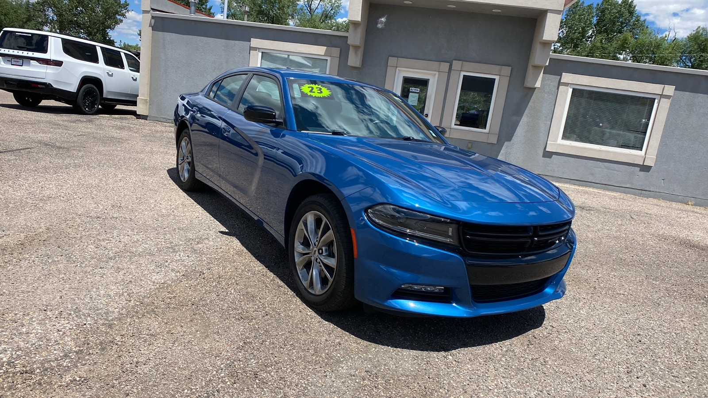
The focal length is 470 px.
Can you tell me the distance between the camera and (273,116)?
357cm

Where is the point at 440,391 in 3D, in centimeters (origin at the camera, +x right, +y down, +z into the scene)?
(44, 98, 239)

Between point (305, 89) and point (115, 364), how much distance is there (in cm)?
255

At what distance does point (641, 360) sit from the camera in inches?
115

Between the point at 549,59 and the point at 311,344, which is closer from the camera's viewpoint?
the point at 311,344

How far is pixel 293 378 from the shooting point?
2336mm

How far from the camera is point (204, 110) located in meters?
4.96

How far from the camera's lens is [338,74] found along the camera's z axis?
1157cm

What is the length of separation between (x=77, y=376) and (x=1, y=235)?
84.3 inches

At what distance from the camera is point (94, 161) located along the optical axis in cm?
661

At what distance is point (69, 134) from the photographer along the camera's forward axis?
8.65 m

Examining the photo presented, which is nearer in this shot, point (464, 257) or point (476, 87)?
point (464, 257)

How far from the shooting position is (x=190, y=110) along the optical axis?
5.32m

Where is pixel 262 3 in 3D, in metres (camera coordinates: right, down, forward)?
(-11.39, -24.29, 57.97)

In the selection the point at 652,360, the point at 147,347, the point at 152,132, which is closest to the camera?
the point at 147,347

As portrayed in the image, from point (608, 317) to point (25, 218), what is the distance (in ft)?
16.0

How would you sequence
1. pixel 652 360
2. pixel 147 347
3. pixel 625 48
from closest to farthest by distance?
pixel 147 347 → pixel 652 360 → pixel 625 48

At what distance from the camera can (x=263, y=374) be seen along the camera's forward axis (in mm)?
2332

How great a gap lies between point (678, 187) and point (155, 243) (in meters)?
11.1

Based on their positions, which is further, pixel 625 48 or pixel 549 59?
pixel 625 48

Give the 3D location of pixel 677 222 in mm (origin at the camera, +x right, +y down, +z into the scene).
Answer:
(5479, 401, 7922)

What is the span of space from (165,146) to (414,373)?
7689 mm

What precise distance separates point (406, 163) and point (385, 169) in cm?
27
